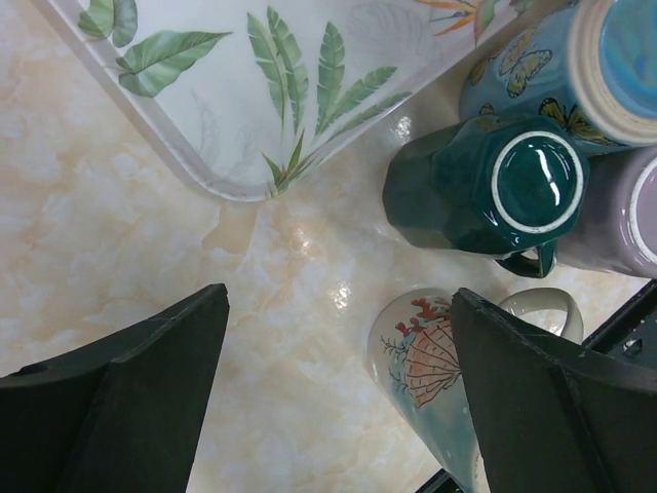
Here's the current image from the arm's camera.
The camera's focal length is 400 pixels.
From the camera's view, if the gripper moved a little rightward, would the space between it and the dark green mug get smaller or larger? smaller
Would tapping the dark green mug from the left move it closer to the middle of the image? no
